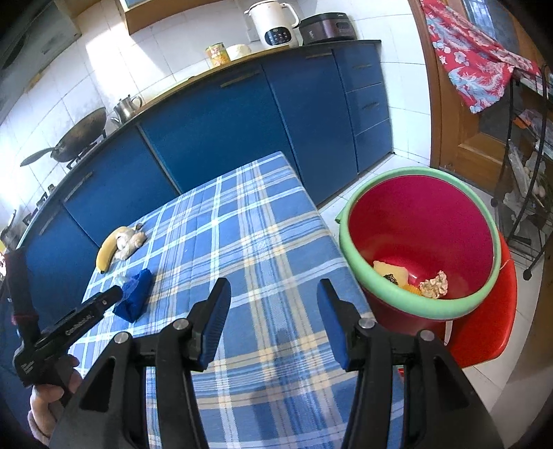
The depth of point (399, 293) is 167 mm.
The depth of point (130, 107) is 706 mm.
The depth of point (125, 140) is 493 mm.
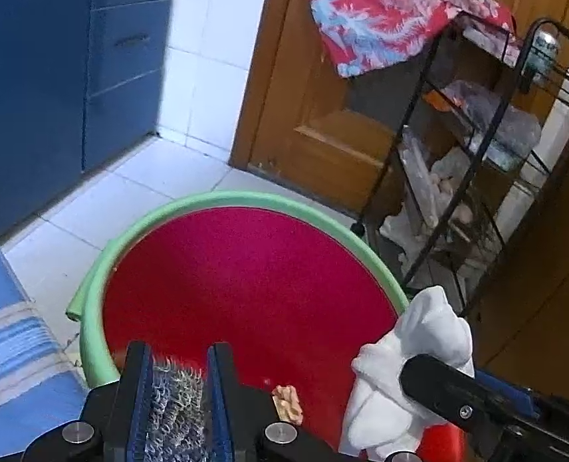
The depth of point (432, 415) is 158 mm.
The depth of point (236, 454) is 71 mm.
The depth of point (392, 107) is 1129 mm.
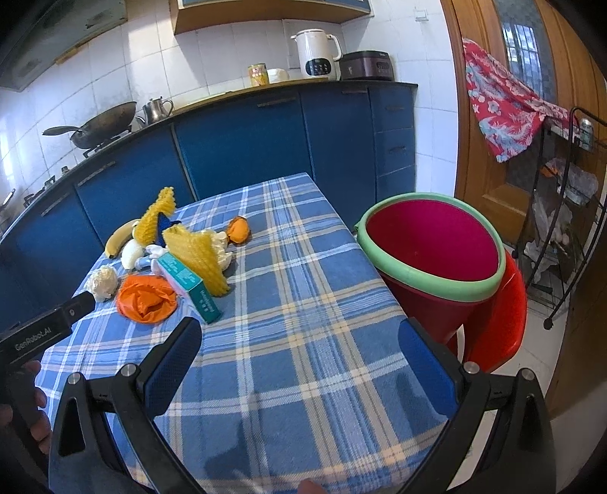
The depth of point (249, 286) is 253 mm.
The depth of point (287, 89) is 691 mm.
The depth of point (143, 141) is 532 mm.
